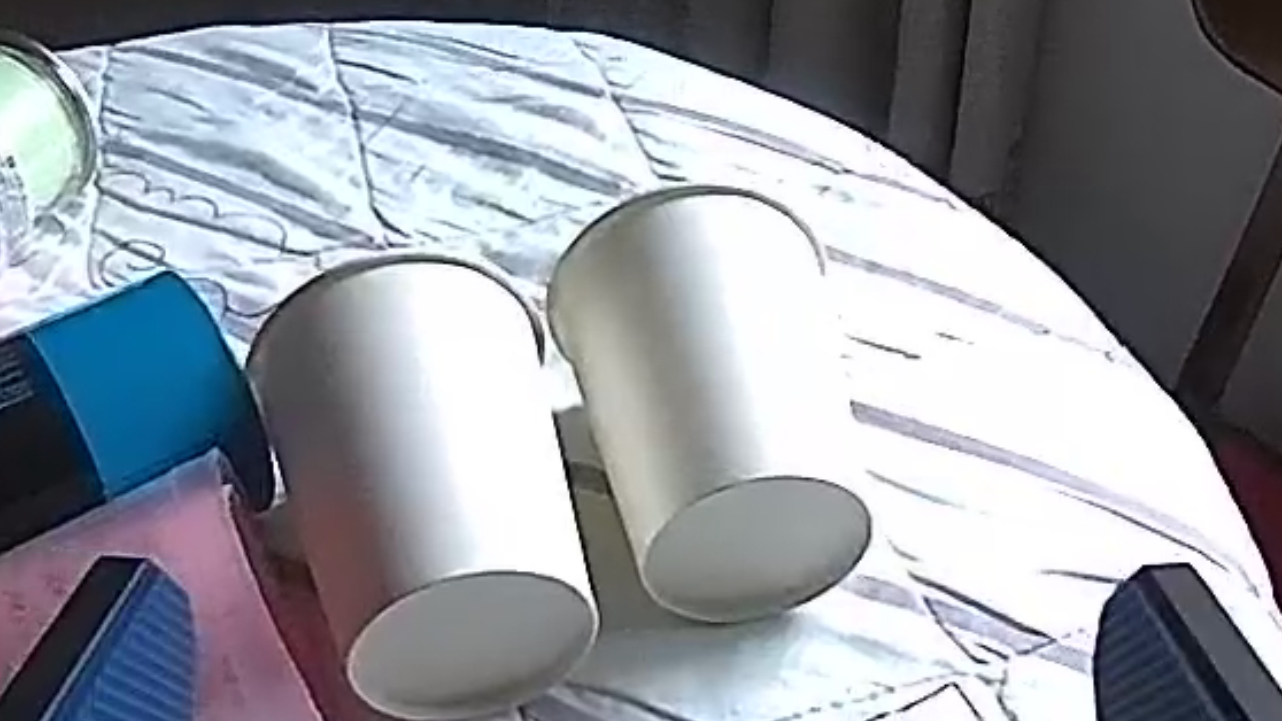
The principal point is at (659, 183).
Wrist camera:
> position of the paper cup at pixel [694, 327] wrt camera, x right, y down, z forward, units centimetres?
[1.2, 2.4, 31.0]
